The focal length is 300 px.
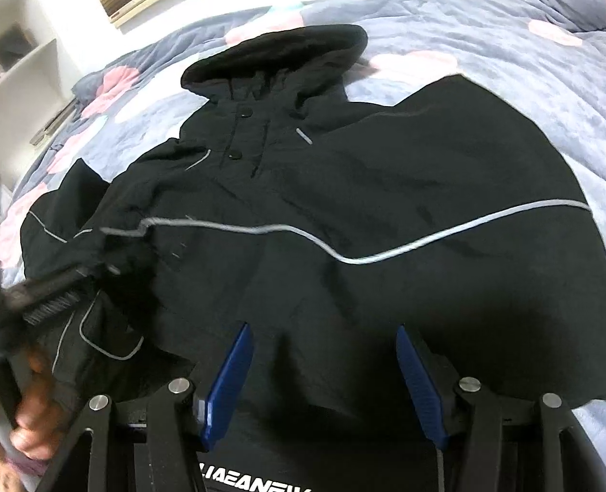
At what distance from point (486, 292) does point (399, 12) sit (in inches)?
26.96

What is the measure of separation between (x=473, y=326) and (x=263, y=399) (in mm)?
105

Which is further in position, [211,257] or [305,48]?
[305,48]

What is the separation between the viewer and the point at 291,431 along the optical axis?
123 mm

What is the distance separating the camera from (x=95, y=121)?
0.69 m

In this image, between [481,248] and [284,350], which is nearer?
[481,248]

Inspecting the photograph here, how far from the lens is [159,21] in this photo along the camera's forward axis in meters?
0.68

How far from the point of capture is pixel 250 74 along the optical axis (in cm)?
39.8

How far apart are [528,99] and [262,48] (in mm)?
377

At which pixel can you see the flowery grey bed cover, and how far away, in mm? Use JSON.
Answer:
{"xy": [545, 75], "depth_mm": 276}

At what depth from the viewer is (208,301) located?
0.16 metres

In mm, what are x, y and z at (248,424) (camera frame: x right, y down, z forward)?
(-31, 95, 136)

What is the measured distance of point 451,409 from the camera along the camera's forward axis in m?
0.06

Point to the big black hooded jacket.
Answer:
(376,181)

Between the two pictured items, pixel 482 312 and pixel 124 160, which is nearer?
pixel 482 312

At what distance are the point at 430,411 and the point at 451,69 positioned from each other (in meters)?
0.44

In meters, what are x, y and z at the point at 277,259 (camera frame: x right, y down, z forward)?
(-0.014, 0.007, 0.160)

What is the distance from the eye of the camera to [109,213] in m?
0.32

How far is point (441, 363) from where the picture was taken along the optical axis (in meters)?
0.08
